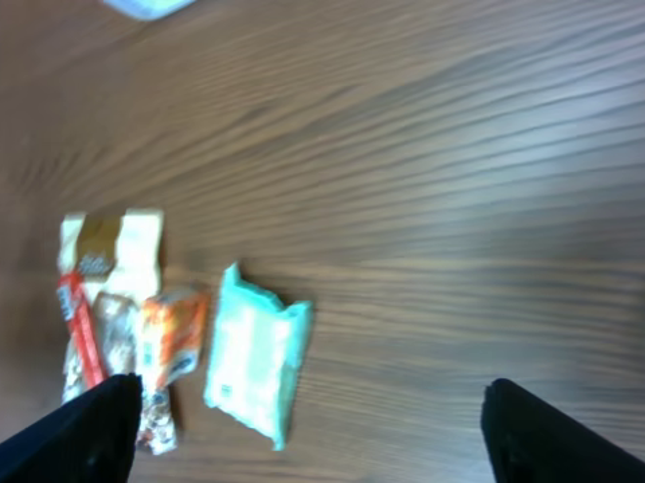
Give the depth of the point at <354, 303> relative to the camera.
Answer:
about 12.2 in
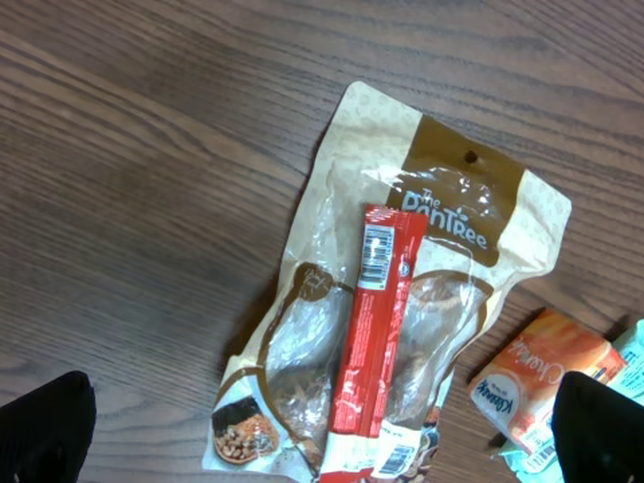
Give the depth of the point at <32, 411> relative to the camera.
Answer:
about 3.0 in
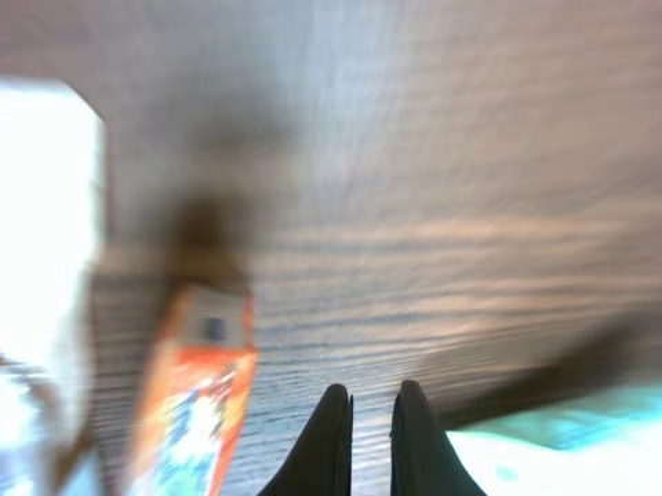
Give the depth of the point at <55, 281> relative to the camera.
Answer:
about 5.8 in
